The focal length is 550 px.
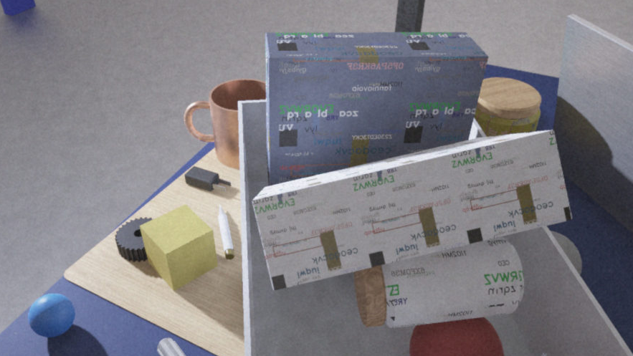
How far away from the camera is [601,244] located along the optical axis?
0.63m

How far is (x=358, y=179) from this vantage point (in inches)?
14.32

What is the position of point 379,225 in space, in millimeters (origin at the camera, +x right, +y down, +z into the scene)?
(42, 32, 365)

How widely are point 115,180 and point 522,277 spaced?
1919 mm

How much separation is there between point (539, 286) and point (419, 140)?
6.83 inches

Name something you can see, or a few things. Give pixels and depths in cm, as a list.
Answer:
- jar (442, 286): 40.2 cm
- ball (51, 315): 49.9 cm
- cube (179, 246): 54.0 cm
- box (410, 206): 36.6 cm

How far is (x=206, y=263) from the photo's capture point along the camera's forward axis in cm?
57.9

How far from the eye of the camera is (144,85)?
269.3cm

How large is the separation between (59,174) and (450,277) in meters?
2.03

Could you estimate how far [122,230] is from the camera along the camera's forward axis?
609 mm

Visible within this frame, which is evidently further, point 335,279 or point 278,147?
point 335,279

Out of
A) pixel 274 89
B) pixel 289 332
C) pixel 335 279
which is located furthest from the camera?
pixel 335 279

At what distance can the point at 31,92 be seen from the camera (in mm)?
2622

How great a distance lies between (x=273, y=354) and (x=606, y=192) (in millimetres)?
444

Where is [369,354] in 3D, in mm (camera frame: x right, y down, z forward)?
(49, 162, 504)

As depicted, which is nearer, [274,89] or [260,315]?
[274,89]

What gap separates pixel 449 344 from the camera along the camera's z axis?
0.43 meters

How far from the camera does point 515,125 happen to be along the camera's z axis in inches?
25.36
